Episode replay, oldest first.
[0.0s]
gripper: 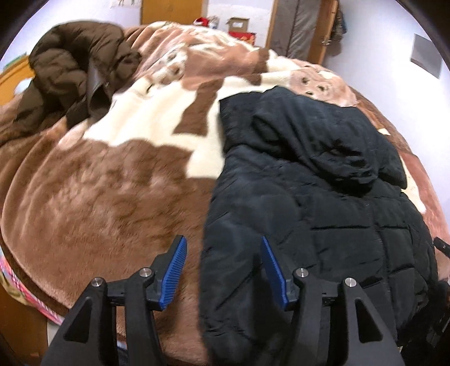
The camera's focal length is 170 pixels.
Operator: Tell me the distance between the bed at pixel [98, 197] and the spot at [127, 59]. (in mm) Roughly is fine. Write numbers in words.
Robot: four hundred ninety-eight millimetres
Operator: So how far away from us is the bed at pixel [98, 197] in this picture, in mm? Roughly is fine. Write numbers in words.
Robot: one hundred ninety-four millimetres
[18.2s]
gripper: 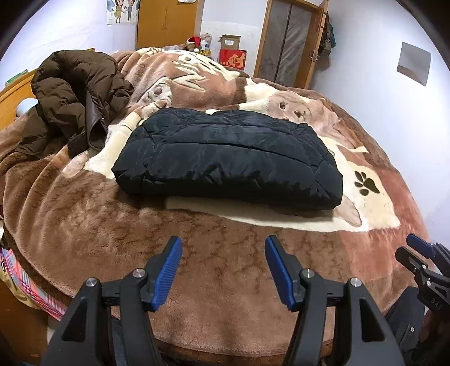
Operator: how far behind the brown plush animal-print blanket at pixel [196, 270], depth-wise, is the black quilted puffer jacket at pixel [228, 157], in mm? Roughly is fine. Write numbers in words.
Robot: fifty-four millimetres
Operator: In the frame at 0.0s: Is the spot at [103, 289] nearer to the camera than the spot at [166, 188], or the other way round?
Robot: the spot at [103, 289]
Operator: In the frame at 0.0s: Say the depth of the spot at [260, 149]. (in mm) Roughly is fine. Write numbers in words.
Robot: two hundred sixty millimetres
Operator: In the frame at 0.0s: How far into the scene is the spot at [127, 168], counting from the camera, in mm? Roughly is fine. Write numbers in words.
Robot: two hundred fifty-two millimetres
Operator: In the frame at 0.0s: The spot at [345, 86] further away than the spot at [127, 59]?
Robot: yes
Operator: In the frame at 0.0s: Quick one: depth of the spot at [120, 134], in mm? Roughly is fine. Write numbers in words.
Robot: three hundred millimetres
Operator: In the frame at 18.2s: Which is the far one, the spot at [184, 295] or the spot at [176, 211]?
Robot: the spot at [176, 211]
